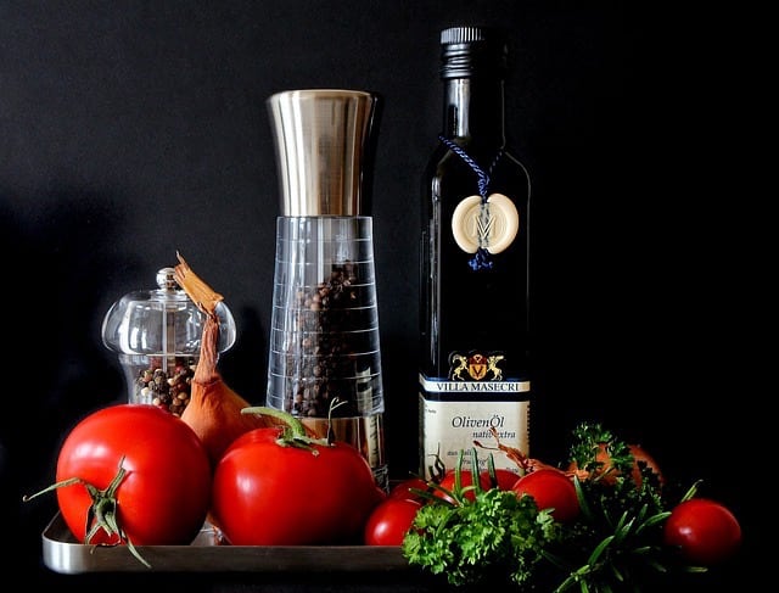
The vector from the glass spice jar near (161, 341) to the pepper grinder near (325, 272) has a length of 3.5 inches.
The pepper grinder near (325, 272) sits 31.1 inches from the camera.
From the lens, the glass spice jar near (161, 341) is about 31.7 inches away.
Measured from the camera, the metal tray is 27.7 inches away.
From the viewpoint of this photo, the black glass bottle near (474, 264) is 30.8 inches away.
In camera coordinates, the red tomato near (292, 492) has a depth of 27.8 inches.
